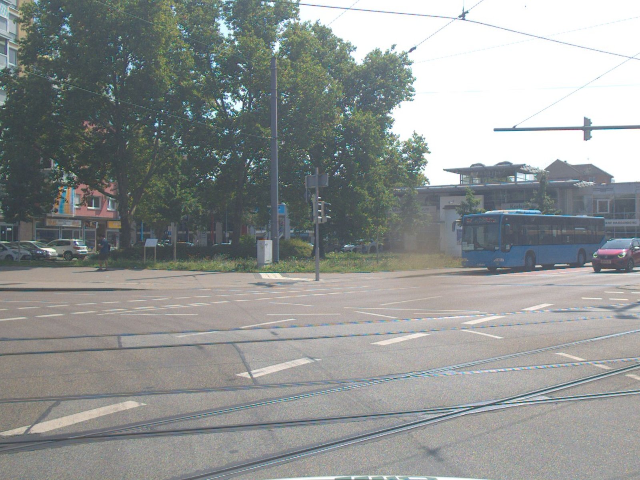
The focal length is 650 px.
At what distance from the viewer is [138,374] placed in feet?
25.0

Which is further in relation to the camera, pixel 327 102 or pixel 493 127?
pixel 327 102

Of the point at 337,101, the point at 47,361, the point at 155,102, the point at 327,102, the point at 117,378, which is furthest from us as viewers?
the point at 337,101

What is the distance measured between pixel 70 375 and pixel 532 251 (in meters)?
29.5

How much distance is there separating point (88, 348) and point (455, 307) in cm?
797

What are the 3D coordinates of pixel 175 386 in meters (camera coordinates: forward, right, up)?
(6.98, -1.54, -1.48)

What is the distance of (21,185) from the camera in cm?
3593

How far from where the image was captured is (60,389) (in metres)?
6.87

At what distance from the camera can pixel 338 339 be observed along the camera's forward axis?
393 inches

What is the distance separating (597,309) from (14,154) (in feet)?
118

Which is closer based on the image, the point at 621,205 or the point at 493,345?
the point at 493,345

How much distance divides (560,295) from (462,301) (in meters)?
3.34

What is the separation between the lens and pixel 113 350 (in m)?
9.40

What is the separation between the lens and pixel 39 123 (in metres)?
40.0

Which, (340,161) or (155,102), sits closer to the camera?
(155,102)

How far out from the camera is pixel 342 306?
14.6m

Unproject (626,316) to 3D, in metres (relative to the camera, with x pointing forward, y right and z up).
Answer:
(12.40, 6.01, -1.44)

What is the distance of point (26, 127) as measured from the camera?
44.6 meters

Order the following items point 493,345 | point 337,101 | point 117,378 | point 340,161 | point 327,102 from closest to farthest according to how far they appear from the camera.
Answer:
point 117,378
point 493,345
point 327,102
point 340,161
point 337,101

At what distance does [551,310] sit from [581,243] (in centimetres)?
2522

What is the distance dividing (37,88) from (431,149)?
29978 mm

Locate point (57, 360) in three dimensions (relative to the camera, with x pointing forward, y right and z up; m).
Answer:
(8.62, -3.41, -1.50)

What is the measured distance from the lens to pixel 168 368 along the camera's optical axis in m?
7.87
